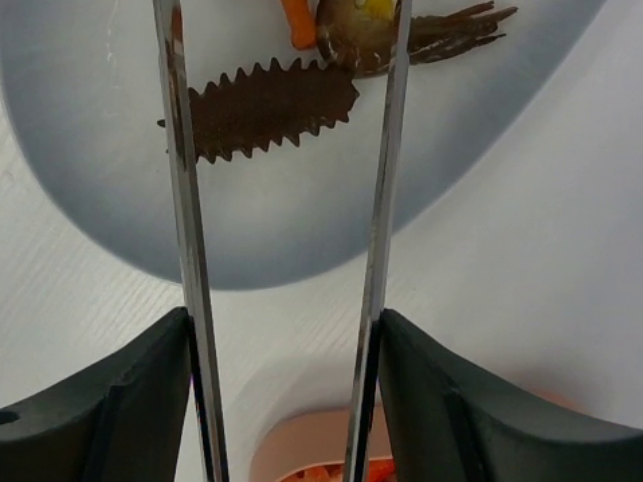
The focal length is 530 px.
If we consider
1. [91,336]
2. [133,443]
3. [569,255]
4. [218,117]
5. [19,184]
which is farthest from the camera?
[569,255]

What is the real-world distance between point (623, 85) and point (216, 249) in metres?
0.19

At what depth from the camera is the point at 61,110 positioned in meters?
0.19

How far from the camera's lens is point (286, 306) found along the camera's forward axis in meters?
0.25

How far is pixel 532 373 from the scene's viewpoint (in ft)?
0.94

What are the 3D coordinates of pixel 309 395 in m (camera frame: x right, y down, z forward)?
(-0.007, 0.080, 0.271)

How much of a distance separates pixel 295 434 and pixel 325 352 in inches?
1.66

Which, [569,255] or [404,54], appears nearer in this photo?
[404,54]

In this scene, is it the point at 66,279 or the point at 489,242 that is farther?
the point at 489,242

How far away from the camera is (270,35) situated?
0.674 feet

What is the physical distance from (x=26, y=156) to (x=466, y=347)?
0.22 metres

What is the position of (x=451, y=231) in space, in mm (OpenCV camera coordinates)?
(61, -4, 252)

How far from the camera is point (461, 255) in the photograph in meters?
0.26

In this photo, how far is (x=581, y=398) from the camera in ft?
0.97

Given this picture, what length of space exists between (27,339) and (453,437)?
8.90 inches

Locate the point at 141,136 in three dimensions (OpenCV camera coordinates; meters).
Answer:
(-0.073, -0.042, 0.208)

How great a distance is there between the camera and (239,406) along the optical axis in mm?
268

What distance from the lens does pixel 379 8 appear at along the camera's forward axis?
0.670 ft

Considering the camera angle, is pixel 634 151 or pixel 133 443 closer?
pixel 133 443

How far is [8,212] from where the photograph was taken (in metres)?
0.22

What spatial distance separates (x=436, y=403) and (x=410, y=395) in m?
0.02

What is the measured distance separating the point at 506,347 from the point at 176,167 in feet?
0.62

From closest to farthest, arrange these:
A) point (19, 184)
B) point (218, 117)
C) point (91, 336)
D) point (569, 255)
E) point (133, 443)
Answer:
point (133, 443)
point (218, 117)
point (19, 184)
point (91, 336)
point (569, 255)
